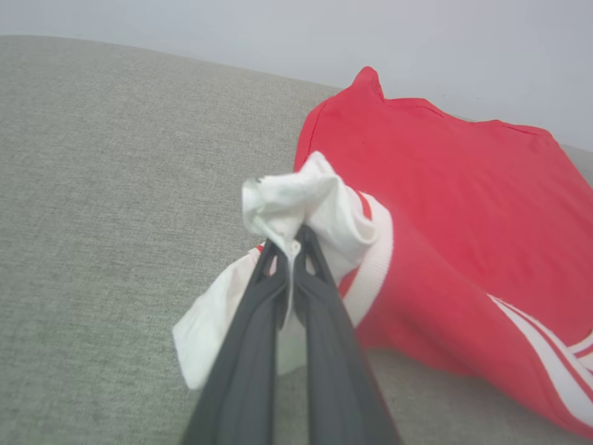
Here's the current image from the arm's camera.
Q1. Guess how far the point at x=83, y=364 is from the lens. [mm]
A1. 134 mm

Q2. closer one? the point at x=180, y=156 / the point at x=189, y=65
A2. the point at x=180, y=156

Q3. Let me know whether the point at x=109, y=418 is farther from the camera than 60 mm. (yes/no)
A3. yes

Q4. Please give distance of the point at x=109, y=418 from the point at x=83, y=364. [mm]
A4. 26 mm

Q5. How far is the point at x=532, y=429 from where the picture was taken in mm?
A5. 152 mm

